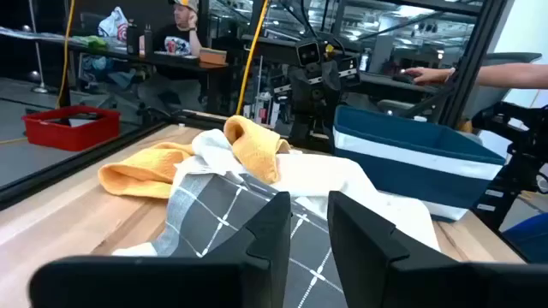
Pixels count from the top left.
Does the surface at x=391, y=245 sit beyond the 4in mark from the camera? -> no
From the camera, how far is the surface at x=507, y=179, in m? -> 0.737m
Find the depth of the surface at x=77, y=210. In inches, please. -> 13.1in
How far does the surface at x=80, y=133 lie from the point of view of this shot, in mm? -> 2130mm
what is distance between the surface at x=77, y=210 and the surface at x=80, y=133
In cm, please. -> 222.1cm
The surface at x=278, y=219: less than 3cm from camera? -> no
